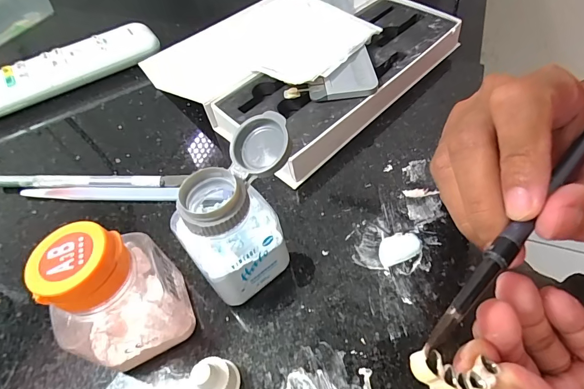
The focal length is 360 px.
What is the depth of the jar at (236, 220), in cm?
17.8
